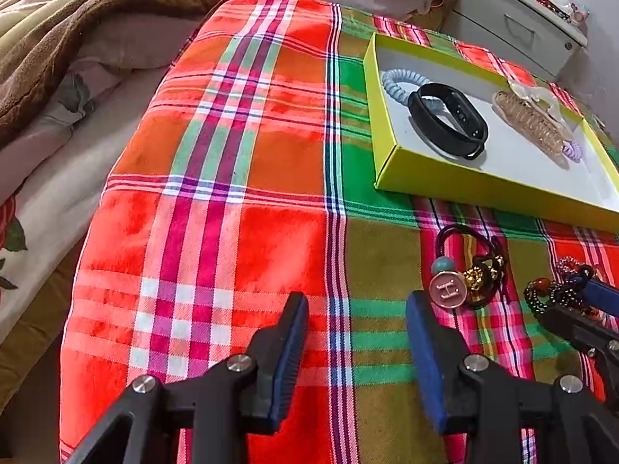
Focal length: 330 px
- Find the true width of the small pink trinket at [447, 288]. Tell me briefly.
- The breadth of the small pink trinket at [447, 288] is about 2.0 cm.
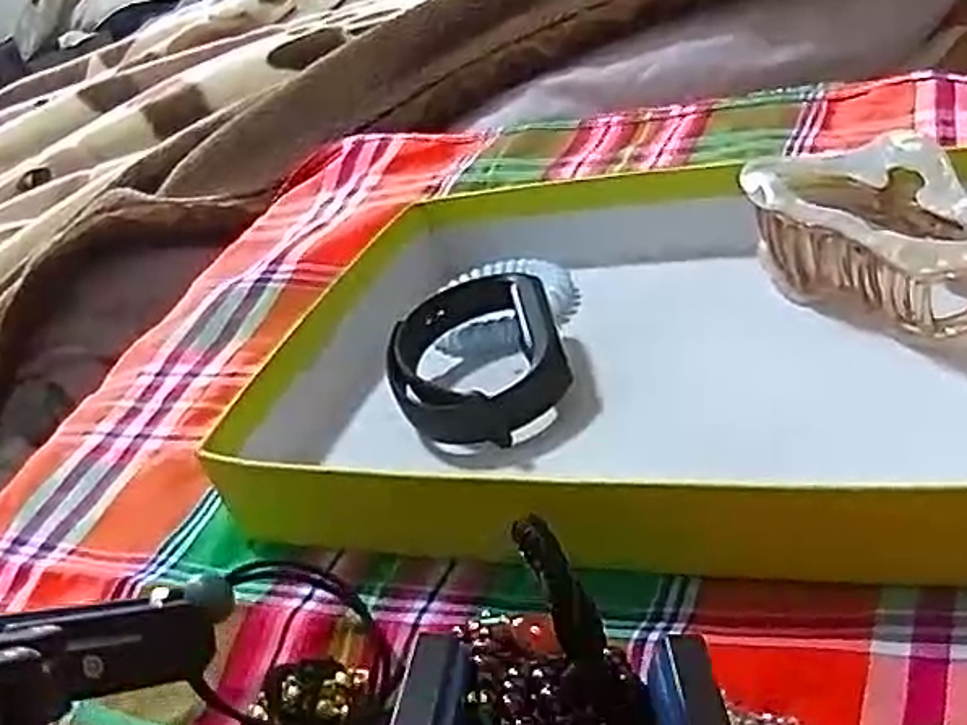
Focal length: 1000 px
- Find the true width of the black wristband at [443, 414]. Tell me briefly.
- The breadth of the black wristband at [443, 414] is about 5.3 cm.
